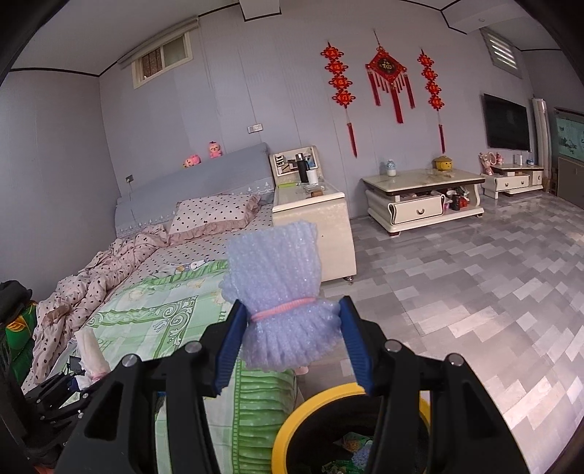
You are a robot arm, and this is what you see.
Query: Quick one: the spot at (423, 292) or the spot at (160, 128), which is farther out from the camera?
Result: The spot at (160, 128)
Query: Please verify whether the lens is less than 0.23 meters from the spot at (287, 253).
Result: Yes
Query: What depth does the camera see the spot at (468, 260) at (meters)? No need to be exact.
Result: About 1.3 meters
